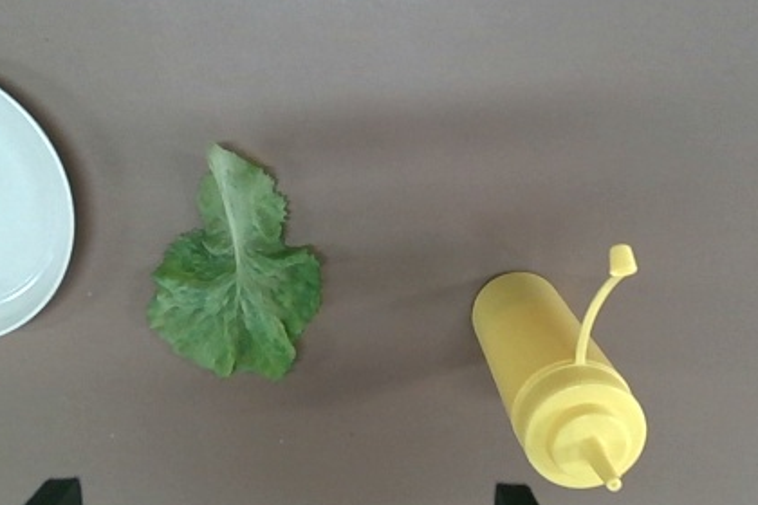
> Taking the green lettuce leaf at (235,302) as reference, does the yellow squeeze bottle at (576,415) lie to the right or left of it in the picture?
right
> Moving the green lettuce leaf at (235,302) toward the yellow squeeze bottle at (576,415): up or down, as seen in the picture?
down
